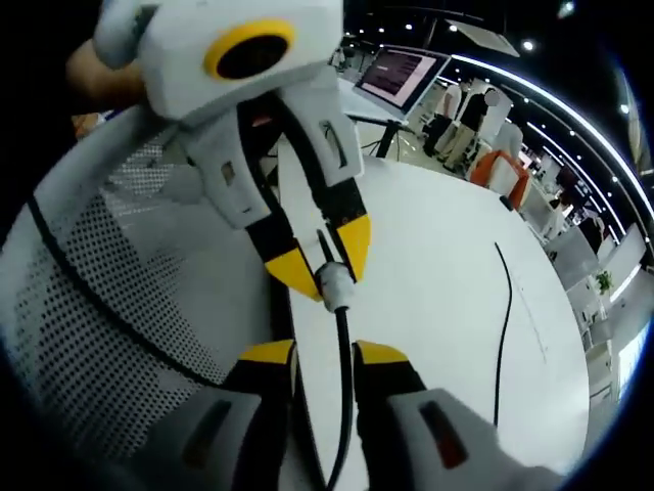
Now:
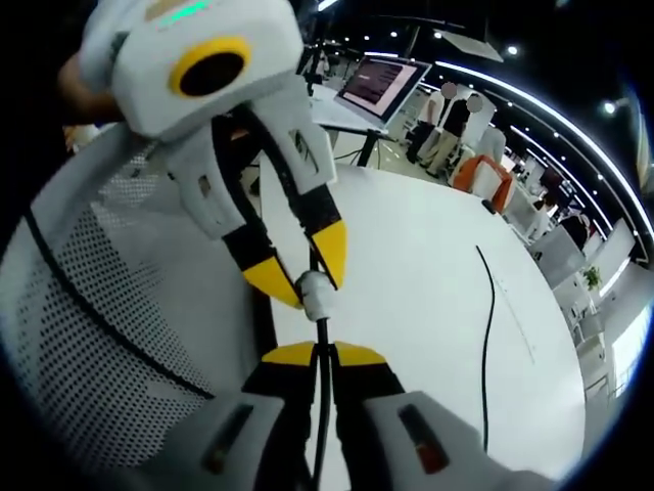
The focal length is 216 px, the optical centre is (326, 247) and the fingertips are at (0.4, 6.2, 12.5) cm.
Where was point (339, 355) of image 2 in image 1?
[363, 353]
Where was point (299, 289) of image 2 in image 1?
[319, 279]
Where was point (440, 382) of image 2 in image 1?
[456, 380]
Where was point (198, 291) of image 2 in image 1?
[215, 282]
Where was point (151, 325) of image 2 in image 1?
[163, 318]
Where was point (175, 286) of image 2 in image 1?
[190, 277]
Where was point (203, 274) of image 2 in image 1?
[221, 265]
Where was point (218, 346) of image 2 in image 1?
[233, 338]
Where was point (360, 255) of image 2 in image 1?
[381, 248]
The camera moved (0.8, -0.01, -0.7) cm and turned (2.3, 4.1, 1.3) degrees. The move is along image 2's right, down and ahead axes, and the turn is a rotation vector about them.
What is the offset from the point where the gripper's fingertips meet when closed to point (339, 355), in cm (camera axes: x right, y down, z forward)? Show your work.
In image 1: (363, 353)
Lens distortion: too large to triangulate
Estimated depth ≈ 9.3 cm
Right of the camera ≈ 0.6 cm
Down from the camera ≈ 5.2 cm
From the fingertips = (right, down, depth) − fingertips = (0.6, 5.2, 9.3) − (0.4, 6.2, 12.5) = (0.2, -1.0, -3.2) cm
Would closing now pinch that exact spot? maybe
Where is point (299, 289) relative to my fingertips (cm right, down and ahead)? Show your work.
In image 1: (319, 279)
Lens distortion: too large to triangulate
Estimated depth ≈ 13.4 cm
Right of the camera = (x − centre x) × depth ÷ focal length = (299 − 326) × 13.4 ÷ 216 = -1.7 cm
Down from the camera = (y − centre y) × depth ÷ focal length = (289 − 247) × 13.4 ÷ 216 = 2.6 cm
From the fingertips = (right, down, depth) − fingertips = (-1.7, 2.6, 13.4) − (0.4, 6.2, 12.5) = (-2.1, -3.6, 0.9) cm
Would closing now pinch that exact spot? no
